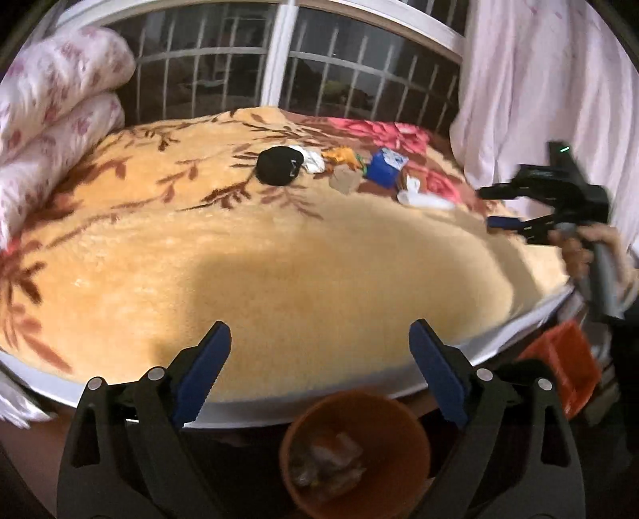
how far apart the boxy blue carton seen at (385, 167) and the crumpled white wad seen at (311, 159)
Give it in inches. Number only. 5.1
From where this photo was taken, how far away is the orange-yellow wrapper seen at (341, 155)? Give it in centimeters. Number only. 37.7
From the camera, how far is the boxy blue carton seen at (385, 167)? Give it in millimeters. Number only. 399
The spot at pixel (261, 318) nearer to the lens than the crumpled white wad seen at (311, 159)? Yes.
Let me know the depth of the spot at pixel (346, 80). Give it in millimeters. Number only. 705
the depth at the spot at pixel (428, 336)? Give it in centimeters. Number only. 9.4
